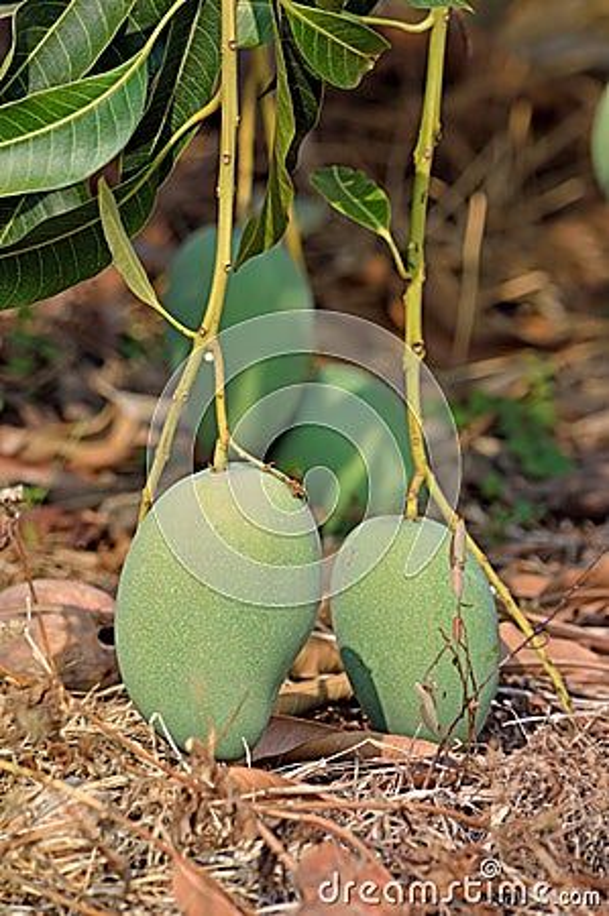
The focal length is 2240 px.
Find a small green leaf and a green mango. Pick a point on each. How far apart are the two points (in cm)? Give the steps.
Small green leaf: pixel (129, 255), depth ≈ 86.1 cm
Green mango: pixel (216, 605), depth ≈ 82.7 cm
Difference in the image plane ≈ 13.7 cm
Depth difference = 86.1 − 82.7 = 3.4 cm
Straight-line distance = √(difference in the image plane² + depth difference²) = √(13.7² + 3.4²) = 14.1 cm
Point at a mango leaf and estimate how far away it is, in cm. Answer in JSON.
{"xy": [284, 145], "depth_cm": 87.9}
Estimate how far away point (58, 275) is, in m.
0.92
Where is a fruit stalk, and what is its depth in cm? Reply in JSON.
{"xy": [416, 338], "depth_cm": 90.9}
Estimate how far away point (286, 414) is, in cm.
114.3
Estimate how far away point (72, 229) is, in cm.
91.7
